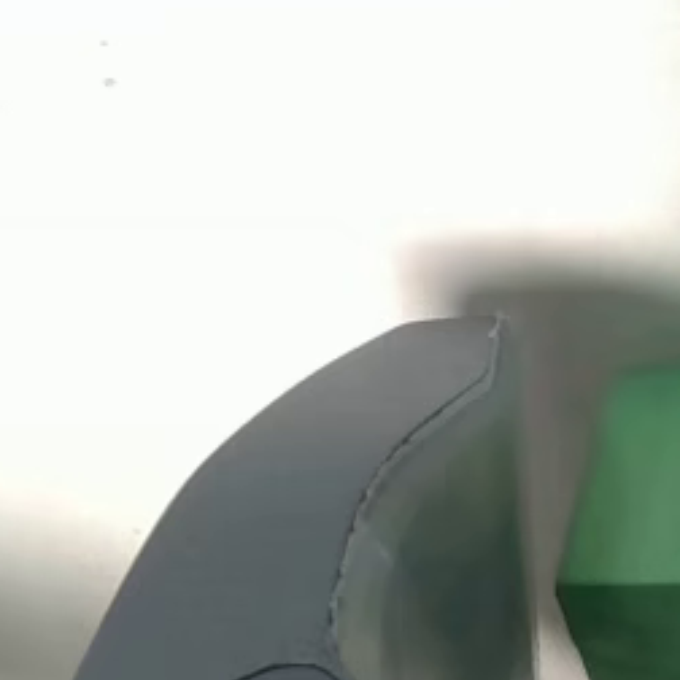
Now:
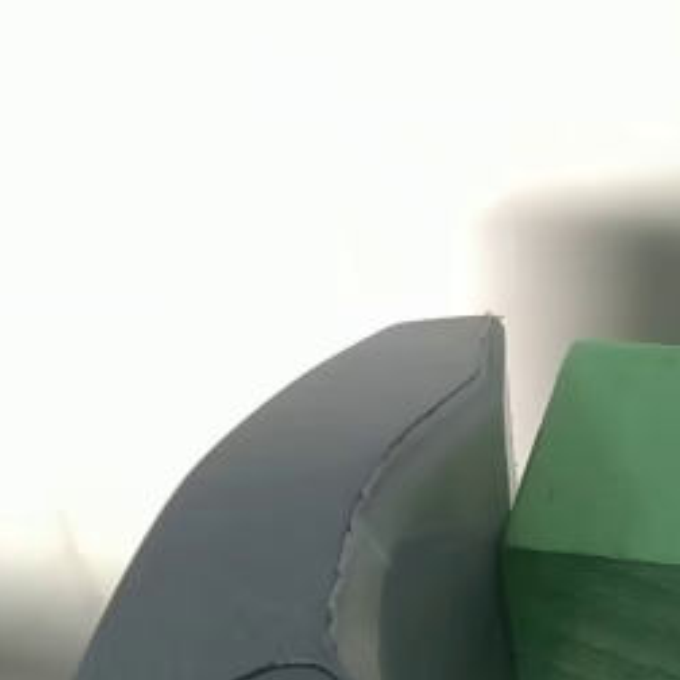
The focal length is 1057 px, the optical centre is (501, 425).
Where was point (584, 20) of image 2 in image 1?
[524, 242]
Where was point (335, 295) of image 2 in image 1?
[198, 441]
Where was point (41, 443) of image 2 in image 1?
out of view
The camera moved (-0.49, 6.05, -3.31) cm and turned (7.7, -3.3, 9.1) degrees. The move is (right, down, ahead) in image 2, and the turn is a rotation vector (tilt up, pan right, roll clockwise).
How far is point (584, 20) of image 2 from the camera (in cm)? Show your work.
In image 1: (524, 242)
Lens distortion: small
With the camera's turn undone = (524, 242) rotated by (-7.7, 3.3, -9.1) degrees = (566, 379)
Parallax in y = 379 - 20 = 359 px
Pixels from centre = 379 - 425 = -46 px
Depth = (focal length · move down - pixels from centre · move ahead) / parallax = (1057 · 6.05 - (-46) · (-3.31)) / 359 = (6394.85 - 152.26) / 359 = 6242.59 / 359 = 17.4 cm
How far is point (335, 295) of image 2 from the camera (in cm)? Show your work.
In image 1: (198, 441)
Lens distortion: small
With the camera's turn undone = (198, 441) rotated by (-7.7, 3.3, -9.1) degrees = (277, 626)
Parallax in y = 626 - 295 = 331 px
Pixels from centre = 626 - 425 = 201 px
Depth = (focal length · move down - pixels from centre · move ahead) / parallax = (1057 · 6.05 - 201 · (-3.31)) / 331 = (6394.85 - (-665.31)) / 331 = 7060.16 / 331 = 21.3 cm
